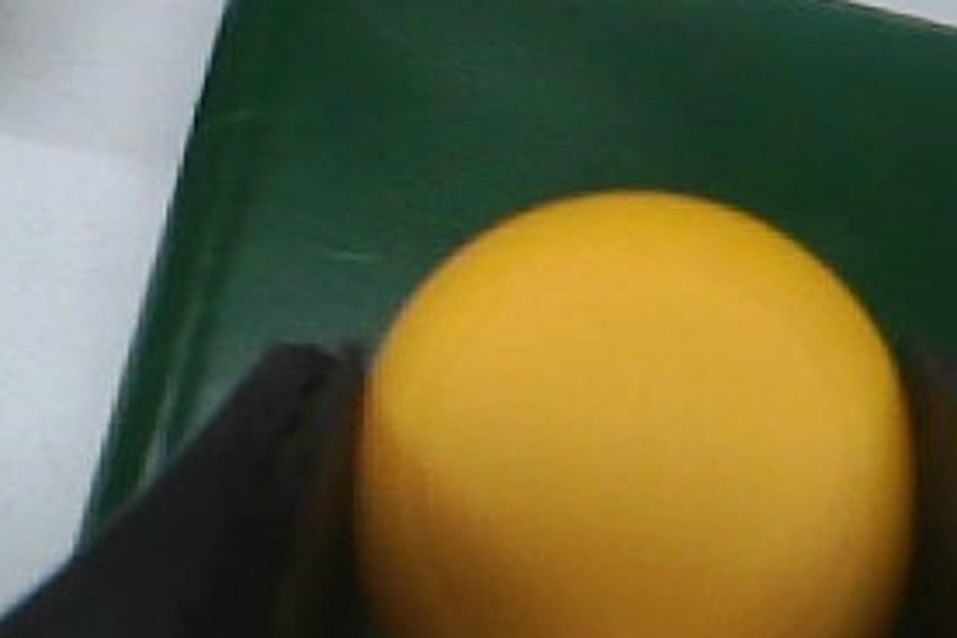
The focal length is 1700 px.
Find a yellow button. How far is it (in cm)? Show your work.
Position in the image: (639, 445)
Endpoints: (358, 495), (910, 495)
Apparent size = 910 - 358 = 552 px
Actual size: about 3.8 cm
Distance = focal length * actual size / apparent size = 1700 * 3.8 / 552 = 11.7 cm
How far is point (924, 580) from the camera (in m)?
0.12
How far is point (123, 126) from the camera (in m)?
0.28
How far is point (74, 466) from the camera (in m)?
0.27
